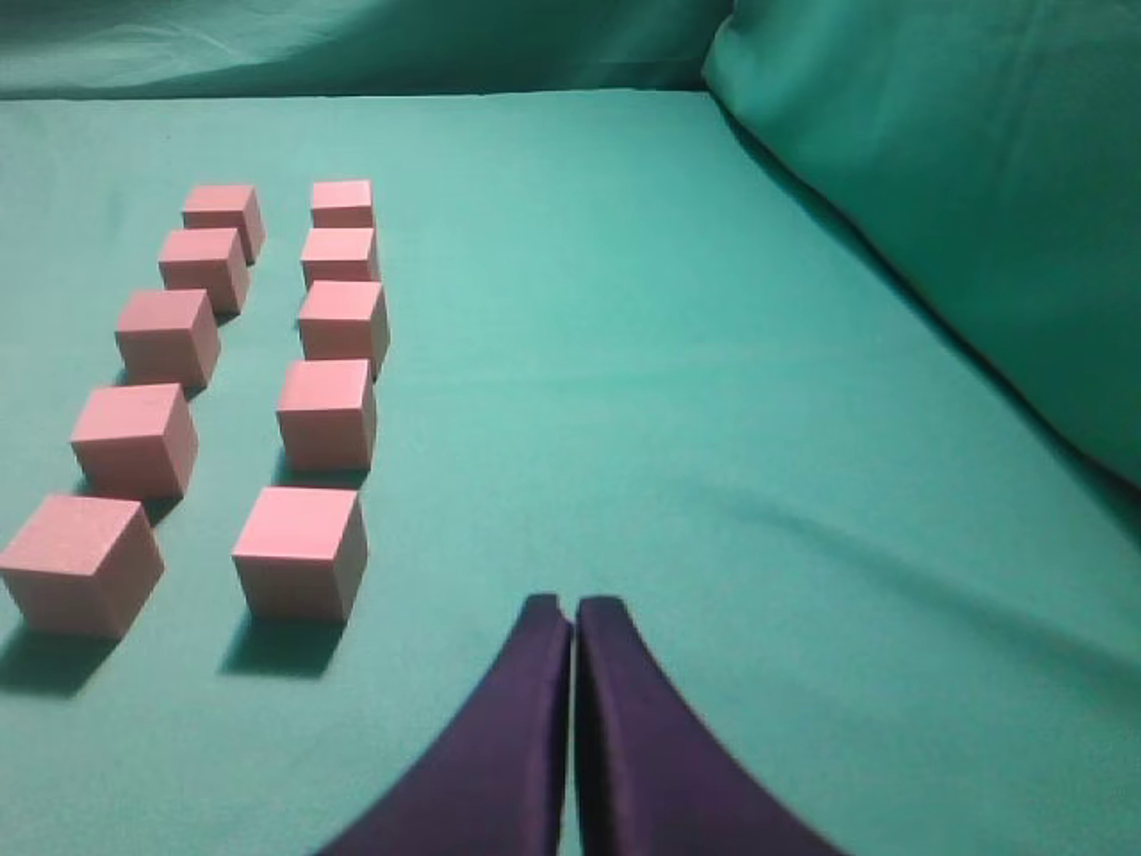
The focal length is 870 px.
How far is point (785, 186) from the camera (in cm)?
52.3
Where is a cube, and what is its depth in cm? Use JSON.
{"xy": [81, 569], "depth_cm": 24.2}
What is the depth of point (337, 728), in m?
0.23
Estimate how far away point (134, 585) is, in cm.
26.0
